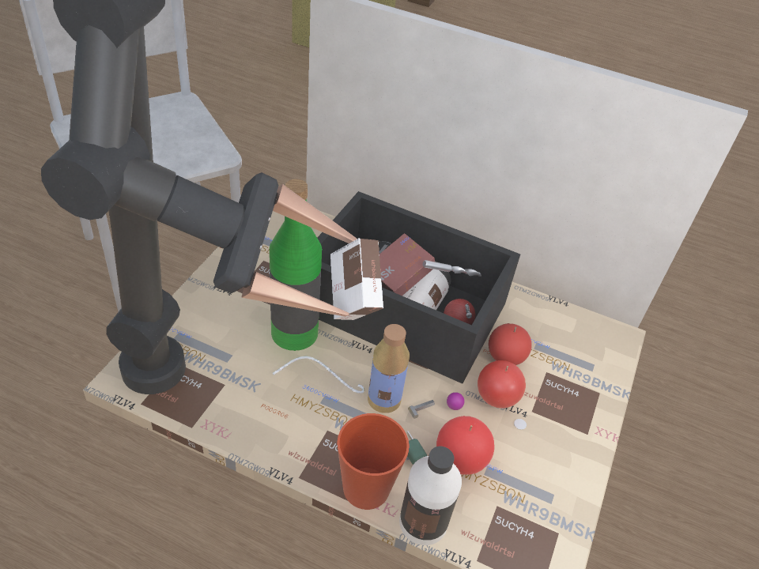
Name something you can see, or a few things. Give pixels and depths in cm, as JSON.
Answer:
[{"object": "box", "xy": [356, 279], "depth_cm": 82.7}]

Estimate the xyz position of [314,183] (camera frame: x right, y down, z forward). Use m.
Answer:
(-0.144, -0.223, 1.624)

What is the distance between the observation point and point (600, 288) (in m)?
1.478

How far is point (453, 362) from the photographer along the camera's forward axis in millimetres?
1132

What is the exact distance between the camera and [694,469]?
2032 millimetres

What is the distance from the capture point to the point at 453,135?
1393mm

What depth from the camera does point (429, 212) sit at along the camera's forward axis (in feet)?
5.045

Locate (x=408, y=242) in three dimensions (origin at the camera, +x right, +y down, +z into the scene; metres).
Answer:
(0.047, -0.068, 1.190)

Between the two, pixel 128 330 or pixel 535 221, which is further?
pixel 535 221

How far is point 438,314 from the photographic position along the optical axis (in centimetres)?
109.1

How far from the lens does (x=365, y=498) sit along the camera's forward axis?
0.960 metres

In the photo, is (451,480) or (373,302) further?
(451,480)

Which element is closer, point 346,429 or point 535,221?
point 346,429

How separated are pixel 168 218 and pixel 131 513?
1286 millimetres

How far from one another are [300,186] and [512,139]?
1.710 feet

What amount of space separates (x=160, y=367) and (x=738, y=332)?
2.009 metres

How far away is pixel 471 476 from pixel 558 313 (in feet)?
1.229

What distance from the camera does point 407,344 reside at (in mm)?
1155
